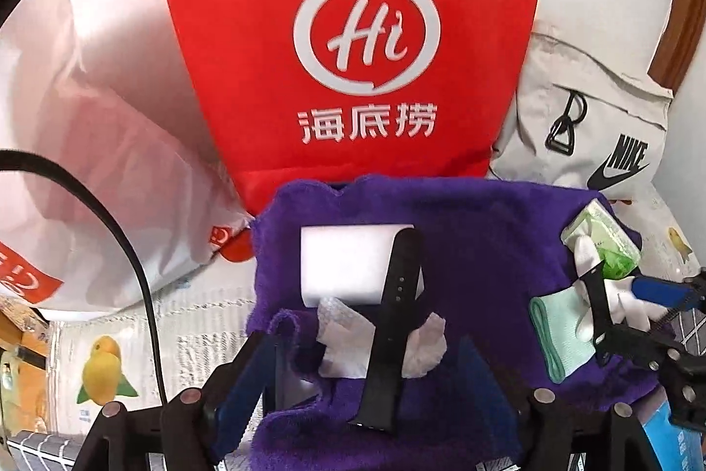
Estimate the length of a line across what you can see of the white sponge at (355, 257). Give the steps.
Actual size ≈ 5.4 cm
Edges: (355, 225), (357, 304)
Size in pixels = √((357 − 355)² + (304 − 225)²) = 79 px
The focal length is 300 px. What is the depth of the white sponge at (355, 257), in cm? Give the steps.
Depth = focal length × actual size ÷ size in pixels = 300 × 5.4 ÷ 79 = 20.5 cm
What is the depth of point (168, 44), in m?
0.171
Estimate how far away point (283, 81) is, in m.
0.156
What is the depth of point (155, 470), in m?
0.126
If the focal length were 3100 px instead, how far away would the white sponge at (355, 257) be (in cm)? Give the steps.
Depth = focal length × actual size ÷ size in pixels = 3100 × 5.4 ÷ 79 = 211.9 cm
